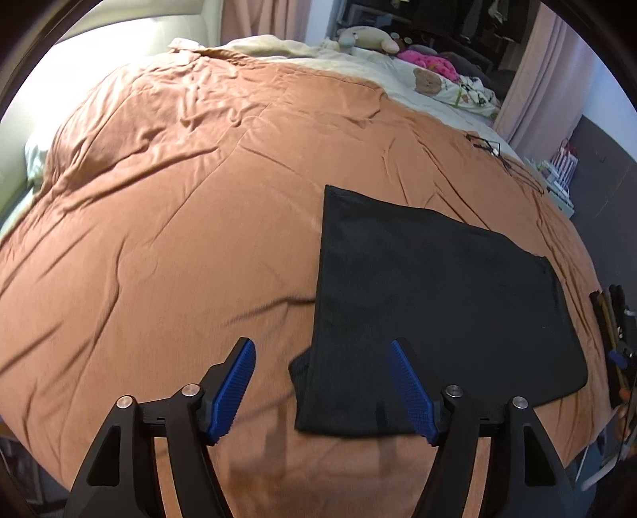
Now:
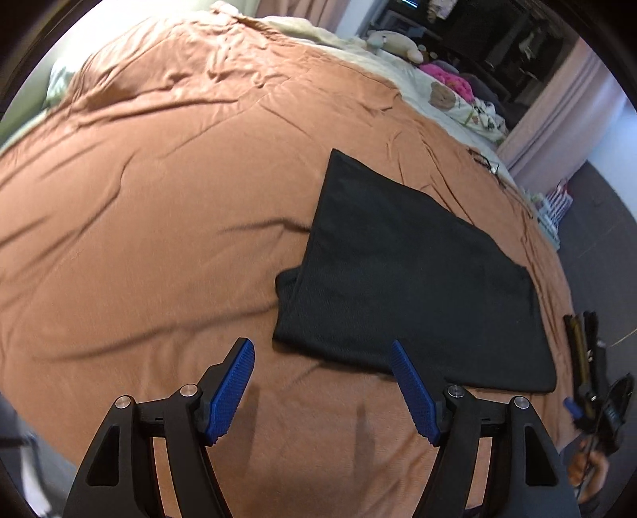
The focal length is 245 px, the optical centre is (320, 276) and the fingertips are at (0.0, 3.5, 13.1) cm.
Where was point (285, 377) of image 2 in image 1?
[312, 457]
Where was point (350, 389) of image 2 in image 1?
[374, 453]
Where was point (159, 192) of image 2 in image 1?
[156, 285]
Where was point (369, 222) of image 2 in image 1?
[376, 271]
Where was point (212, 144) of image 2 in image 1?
[199, 212]
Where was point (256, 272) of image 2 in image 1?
[268, 361]
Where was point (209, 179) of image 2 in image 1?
[203, 260]
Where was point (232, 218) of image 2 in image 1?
[235, 305]
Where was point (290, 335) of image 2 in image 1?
[312, 421]
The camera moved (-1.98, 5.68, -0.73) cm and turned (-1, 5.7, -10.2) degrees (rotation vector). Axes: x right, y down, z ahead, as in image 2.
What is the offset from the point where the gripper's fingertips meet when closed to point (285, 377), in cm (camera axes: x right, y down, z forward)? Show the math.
In image 1: (312, 457)
Lens distortion: too large to triangulate
Depth by eye ≈ 15.0 cm
Right of the camera ≈ -2.3 cm
Down from the camera ≈ 6.6 cm
Offset = (right, down, depth) − fingertips = (-2.3, 6.6, 15.0) − (0.0, 3.5, 13.1) = (-2.3, 3.1, 1.9) cm
Between the fingers? no
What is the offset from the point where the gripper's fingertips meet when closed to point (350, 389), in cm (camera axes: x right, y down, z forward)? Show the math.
In image 1: (374, 453)
Lens distortion: too large to triangulate
Depth by eye ≈ 16.1 cm
Right of the camera ≈ 2.2 cm
Down from the camera ≈ 8.0 cm
Offset = (right, down, depth) − fingertips = (2.2, 8.0, 16.1) − (0.0, 3.5, 13.1) = (2.2, 4.5, 3.0) cm
Between the fingers? no
